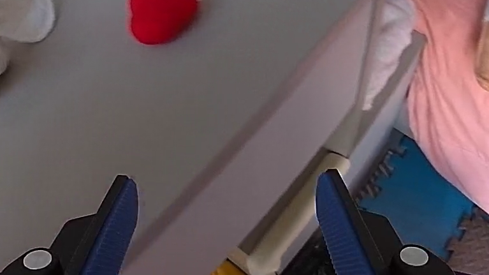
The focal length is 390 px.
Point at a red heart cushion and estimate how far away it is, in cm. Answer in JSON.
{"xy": [161, 10], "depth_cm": 23.6}
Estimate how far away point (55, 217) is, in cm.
18.6
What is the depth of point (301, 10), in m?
0.247
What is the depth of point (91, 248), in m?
0.080
